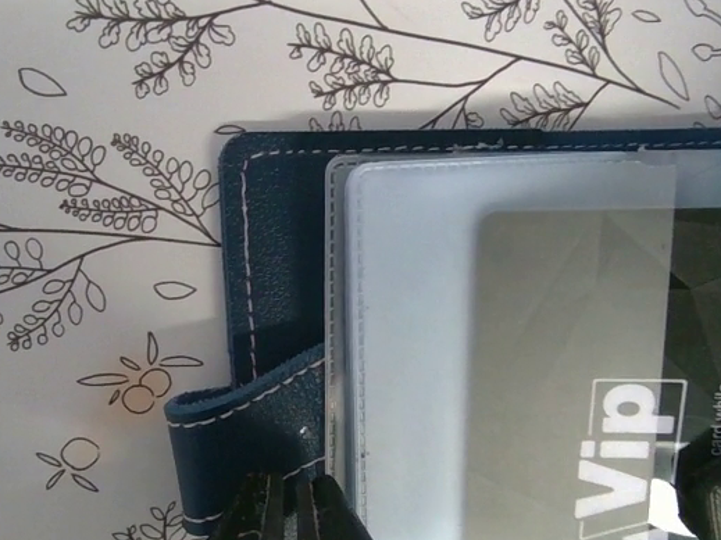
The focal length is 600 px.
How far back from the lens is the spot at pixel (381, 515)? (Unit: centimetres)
9.9 cm
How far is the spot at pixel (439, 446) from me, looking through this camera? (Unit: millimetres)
100 mm
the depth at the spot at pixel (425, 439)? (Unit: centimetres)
9.9 cm
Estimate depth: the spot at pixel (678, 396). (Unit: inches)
4.3 in
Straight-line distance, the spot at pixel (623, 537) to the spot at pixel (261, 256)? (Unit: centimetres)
8.2 cm
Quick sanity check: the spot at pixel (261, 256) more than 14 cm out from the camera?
No
